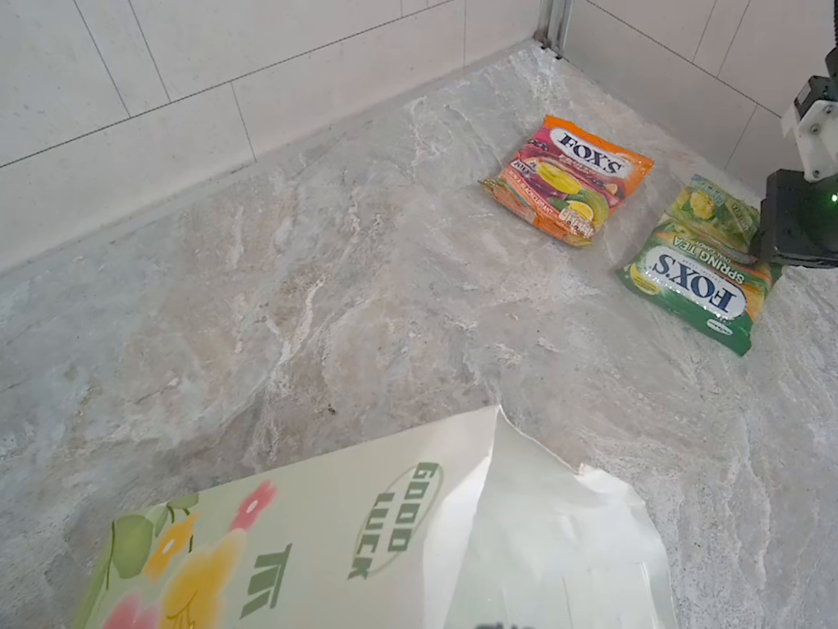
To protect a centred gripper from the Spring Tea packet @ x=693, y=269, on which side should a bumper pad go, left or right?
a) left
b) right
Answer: b) right
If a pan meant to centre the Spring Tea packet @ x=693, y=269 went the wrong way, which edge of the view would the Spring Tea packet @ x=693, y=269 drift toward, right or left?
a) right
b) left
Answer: a) right
